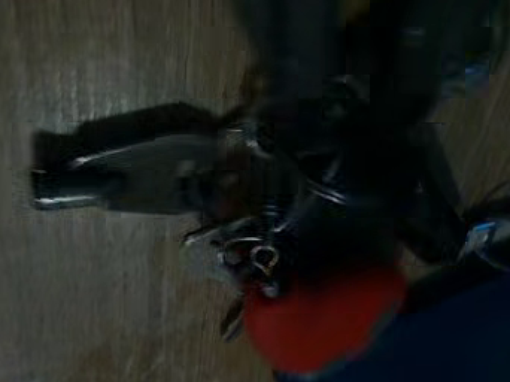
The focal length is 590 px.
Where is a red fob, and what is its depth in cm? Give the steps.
Position in the image: (322, 312)
Edges: (251, 337), (400, 305)
Size in the image = sqrt((400 - 251)^2 + (337 - 305)^2) = 152 px
Actual size: about 3.7 cm
Distance from the camera = focal length * actual size / size in the image = 590 * 3.7 / 152 = 14.4 cm
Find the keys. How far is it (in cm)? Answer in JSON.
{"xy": [267, 224], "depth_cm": 12.7}
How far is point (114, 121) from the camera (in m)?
0.115
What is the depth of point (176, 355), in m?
0.164
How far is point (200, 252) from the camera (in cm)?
13.8
